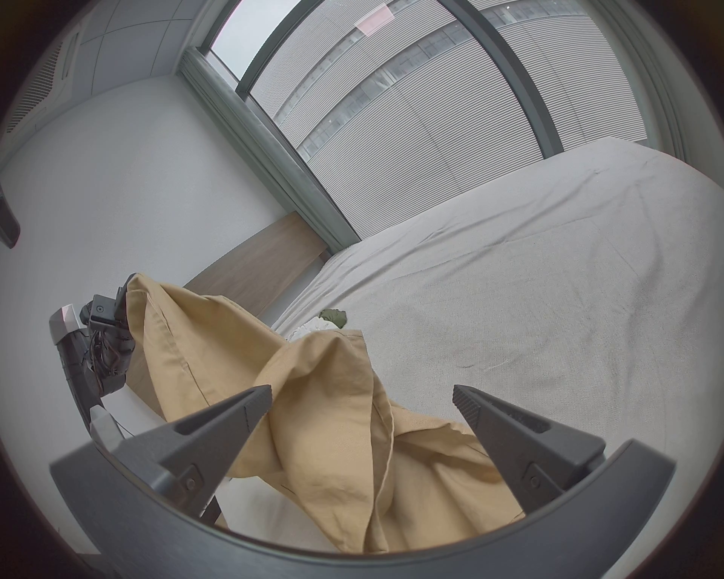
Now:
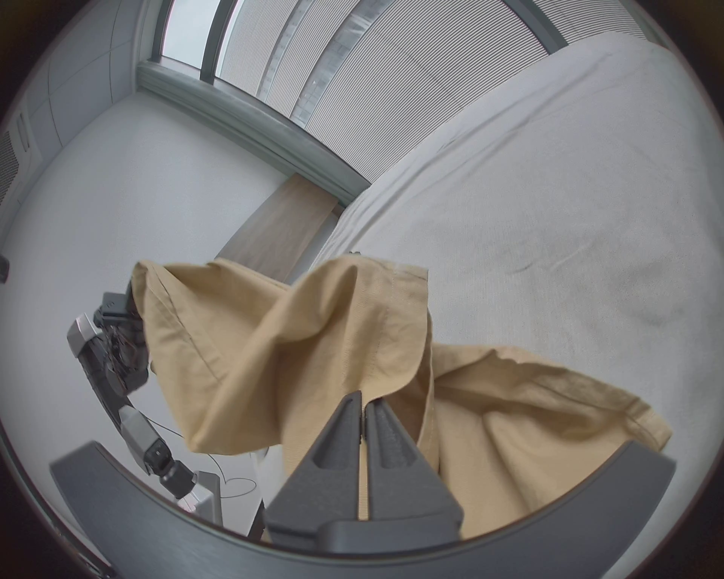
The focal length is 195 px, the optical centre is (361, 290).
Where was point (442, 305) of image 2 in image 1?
[411, 380]
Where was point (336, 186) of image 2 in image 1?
[328, 234]
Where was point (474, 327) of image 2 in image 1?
[430, 400]
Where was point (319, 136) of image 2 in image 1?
[325, 184]
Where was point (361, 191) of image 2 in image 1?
[350, 244]
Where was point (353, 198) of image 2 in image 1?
[342, 249]
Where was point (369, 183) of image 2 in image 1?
[359, 239]
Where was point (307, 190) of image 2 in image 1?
[301, 230]
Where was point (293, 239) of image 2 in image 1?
[278, 274]
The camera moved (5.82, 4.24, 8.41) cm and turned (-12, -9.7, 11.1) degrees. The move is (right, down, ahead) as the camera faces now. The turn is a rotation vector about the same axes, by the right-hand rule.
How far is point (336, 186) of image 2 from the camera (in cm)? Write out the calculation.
In image 1: (328, 234)
Lens distortion: too large to triangulate
Depth by eye ≈ 126.1 cm
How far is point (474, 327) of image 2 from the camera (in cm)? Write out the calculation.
In image 1: (430, 400)
Lens distortion: too large to triangulate
Depth by eye ≈ 16.1 cm
